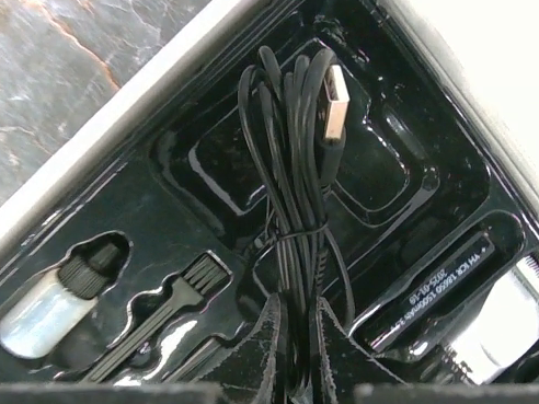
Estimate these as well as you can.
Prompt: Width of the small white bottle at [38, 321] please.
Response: 0.8 inches

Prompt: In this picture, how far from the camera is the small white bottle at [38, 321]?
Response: 6.1 inches

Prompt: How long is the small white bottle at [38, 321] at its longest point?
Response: 2.2 inches

